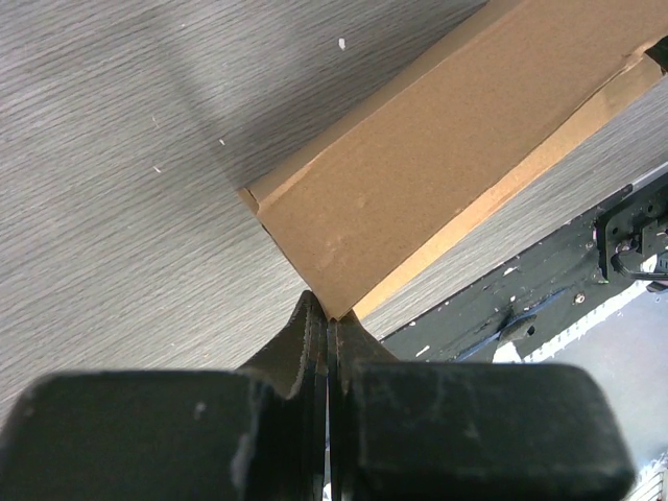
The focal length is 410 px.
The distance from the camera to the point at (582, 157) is 307 mm.
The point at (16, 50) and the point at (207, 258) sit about 121 mm from each other.
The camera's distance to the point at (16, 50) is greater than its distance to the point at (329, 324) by 56 mm.
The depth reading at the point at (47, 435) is 31 mm.
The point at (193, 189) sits 211 mm from the camera.
